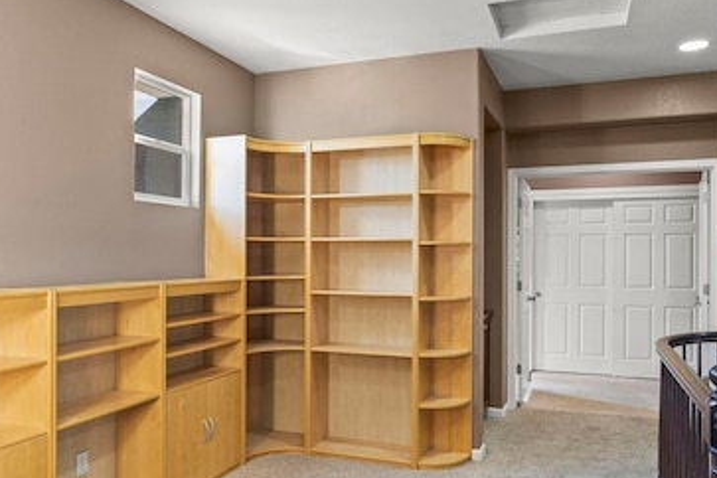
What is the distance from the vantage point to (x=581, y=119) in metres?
4.86

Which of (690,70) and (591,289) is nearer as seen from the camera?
(690,70)

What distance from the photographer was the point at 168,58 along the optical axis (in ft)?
12.5

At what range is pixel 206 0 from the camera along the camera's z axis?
11.2 ft

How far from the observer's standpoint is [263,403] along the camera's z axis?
4567mm

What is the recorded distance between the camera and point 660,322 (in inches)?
253

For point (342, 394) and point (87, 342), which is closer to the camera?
point (87, 342)

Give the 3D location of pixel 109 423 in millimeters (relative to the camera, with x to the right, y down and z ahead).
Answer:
(-1350, 1005, 3314)

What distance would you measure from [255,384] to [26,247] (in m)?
2.15

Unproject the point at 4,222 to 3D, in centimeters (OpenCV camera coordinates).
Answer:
(-159, -8, 276)

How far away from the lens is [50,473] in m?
2.56

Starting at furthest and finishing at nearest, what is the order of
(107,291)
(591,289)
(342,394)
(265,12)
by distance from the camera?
(591,289)
(342,394)
(265,12)
(107,291)

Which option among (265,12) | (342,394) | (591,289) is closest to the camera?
(265,12)

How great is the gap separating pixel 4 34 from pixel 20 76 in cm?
19

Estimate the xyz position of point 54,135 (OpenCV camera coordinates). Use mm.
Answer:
(-1496, -513, 3005)

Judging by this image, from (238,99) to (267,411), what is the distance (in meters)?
2.36

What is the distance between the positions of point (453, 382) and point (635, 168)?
2483mm

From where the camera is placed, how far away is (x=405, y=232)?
414cm

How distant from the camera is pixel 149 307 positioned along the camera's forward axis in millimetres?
3238

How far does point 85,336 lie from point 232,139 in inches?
62.1

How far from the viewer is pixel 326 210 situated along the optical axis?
4369 mm

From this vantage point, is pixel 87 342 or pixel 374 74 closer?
pixel 87 342

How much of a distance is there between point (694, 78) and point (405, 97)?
231 cm
